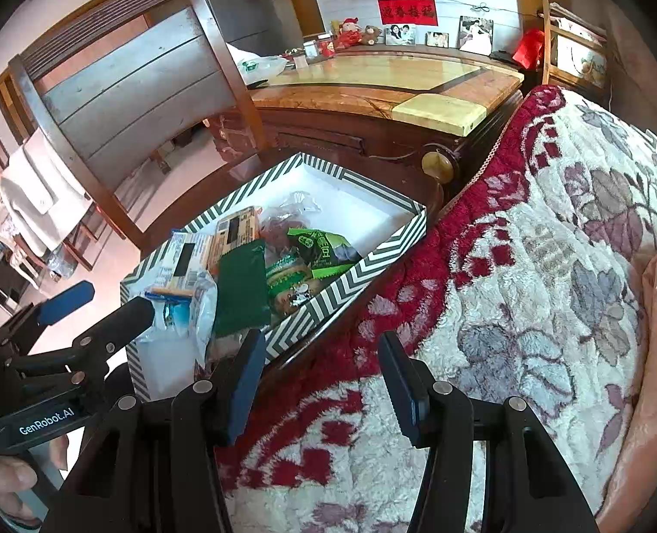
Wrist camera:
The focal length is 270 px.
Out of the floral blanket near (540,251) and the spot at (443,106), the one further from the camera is the spot at (443,106).
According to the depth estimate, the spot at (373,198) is 30 cm from the camera.
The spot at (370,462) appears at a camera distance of 16 cm.
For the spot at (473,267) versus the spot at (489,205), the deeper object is the spot at (489,205).
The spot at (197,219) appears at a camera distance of 33 cm.
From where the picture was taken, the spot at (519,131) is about 31 cm away.
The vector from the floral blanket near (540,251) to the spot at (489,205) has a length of 9 cm.
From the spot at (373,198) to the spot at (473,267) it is 14 cm.
